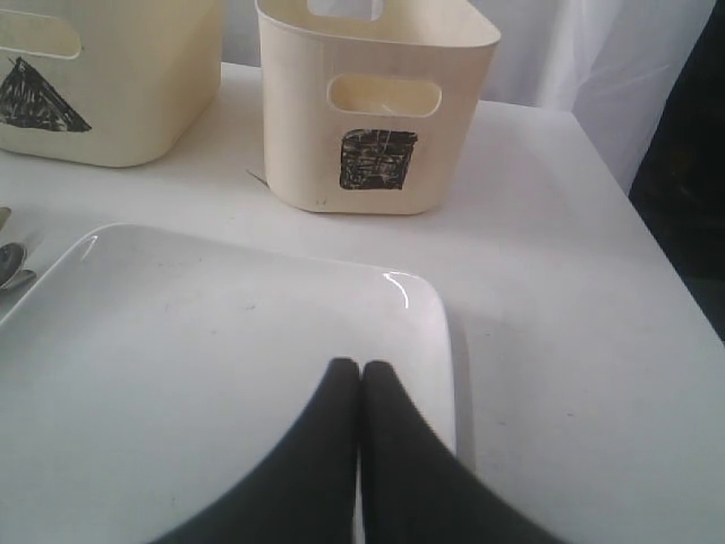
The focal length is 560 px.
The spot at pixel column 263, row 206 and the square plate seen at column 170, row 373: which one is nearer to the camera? The square plate seen at column 170, row 373
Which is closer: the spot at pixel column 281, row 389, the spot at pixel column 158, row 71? The spot at pixel column 281, row 389
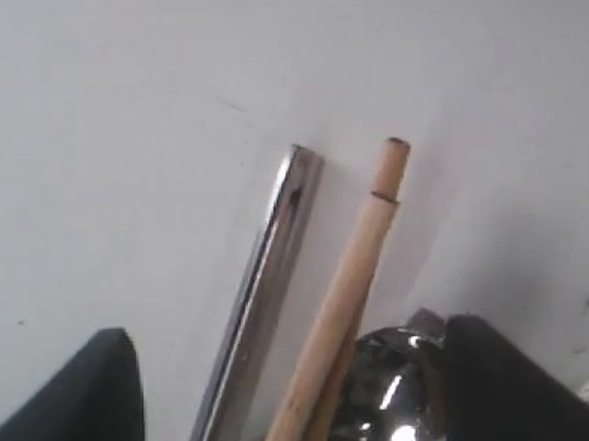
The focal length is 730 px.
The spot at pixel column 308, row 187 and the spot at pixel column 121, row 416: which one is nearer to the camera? The spot at pixel column 121, row 416
